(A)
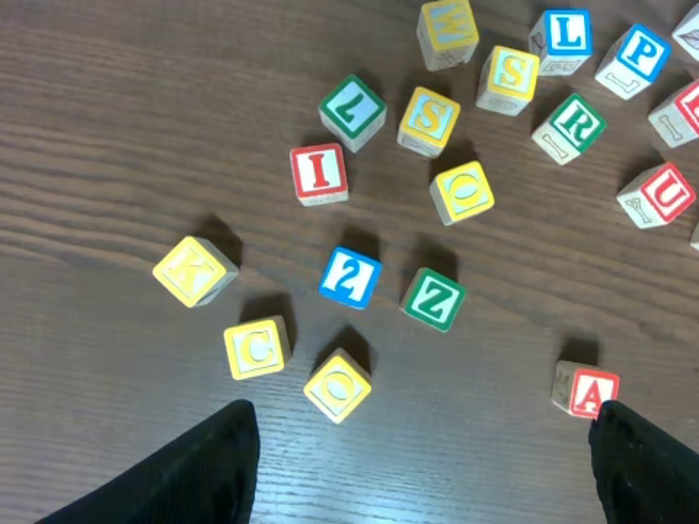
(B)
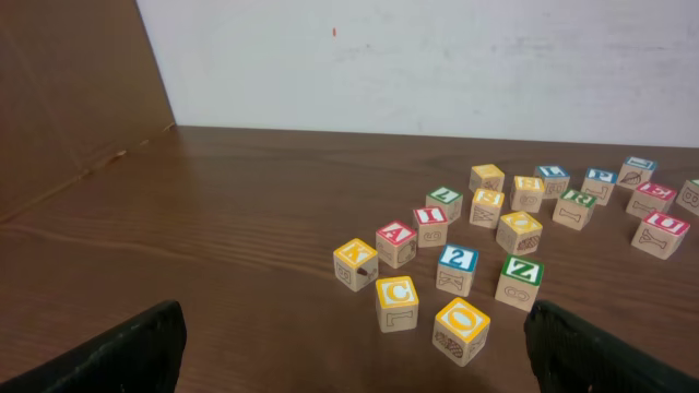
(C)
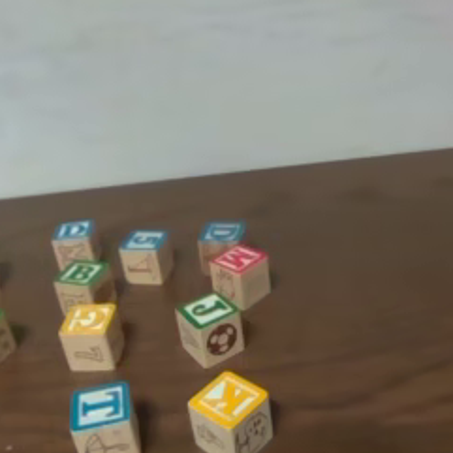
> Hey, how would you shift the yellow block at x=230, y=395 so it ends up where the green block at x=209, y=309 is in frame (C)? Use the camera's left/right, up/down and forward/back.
Left by 1.1 centimeters, up by 3.9 centimeters, forward by 6.4 centimeters
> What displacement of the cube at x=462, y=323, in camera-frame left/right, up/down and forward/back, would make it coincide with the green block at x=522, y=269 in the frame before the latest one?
Right by 6.3 centimeters, up by 3.1 centimeters, forward by 4.1 centimeters
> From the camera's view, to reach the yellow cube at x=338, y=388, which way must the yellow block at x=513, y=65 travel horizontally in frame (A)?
Left
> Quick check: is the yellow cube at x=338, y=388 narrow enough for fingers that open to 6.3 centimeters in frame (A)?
Yes
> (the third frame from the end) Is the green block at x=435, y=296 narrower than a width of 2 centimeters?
No
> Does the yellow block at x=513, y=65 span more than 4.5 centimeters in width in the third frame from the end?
No
